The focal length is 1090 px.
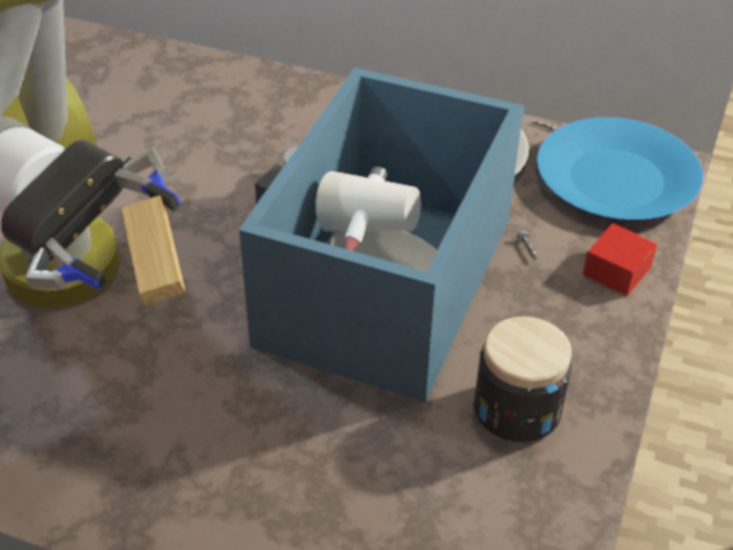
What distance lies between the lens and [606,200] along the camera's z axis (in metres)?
1.340

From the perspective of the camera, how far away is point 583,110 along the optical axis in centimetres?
172.5

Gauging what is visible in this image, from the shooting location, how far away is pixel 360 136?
1295mm

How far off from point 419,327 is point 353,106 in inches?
12.55

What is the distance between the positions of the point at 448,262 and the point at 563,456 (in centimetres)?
22.4

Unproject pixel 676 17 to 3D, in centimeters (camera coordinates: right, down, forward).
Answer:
(44.0, -36.7, 157.0)

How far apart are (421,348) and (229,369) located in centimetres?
21.6

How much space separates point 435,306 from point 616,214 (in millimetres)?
371

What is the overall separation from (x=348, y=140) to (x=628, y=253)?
0.340 metres

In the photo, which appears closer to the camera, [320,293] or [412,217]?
[320,293]

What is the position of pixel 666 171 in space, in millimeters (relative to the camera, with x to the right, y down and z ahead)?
(374, -130, 1379)

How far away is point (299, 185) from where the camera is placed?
1.139 meters

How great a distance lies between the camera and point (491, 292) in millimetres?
1230

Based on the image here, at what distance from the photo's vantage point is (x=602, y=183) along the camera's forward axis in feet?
4.472

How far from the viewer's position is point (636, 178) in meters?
1.371

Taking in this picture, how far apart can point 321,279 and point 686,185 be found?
537 millimetres

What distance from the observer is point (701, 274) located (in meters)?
2.307

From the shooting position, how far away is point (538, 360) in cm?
102.8

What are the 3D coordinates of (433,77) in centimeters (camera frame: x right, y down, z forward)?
(10.9, -32.3, 178.2)
